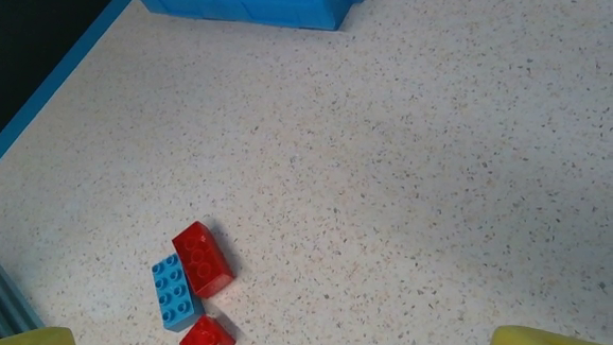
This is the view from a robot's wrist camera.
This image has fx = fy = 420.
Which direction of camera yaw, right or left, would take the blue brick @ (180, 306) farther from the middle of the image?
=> Right
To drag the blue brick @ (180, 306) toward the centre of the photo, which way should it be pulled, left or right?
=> Right
